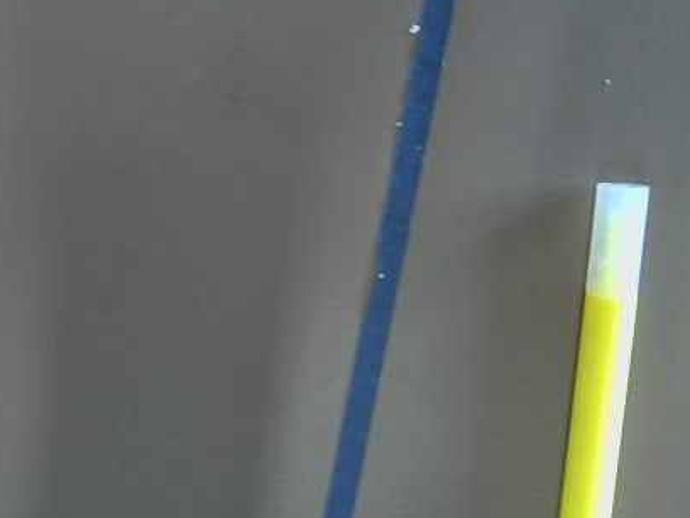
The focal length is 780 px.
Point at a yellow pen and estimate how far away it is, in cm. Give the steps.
Pixel: (599, 383)
Opposite edges: (574, 379), (628, 385)
Size in the image = √((628 - 574)² + (385 - 379)²) = 54 px
Actual size ≈ 1.7 cm
Depth = focal length · actual size / size in the image = 780 · 1.7 / 54 = 24.6 cm
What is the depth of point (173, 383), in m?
0.284
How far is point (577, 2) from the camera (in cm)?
24.8
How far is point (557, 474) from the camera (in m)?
0.268
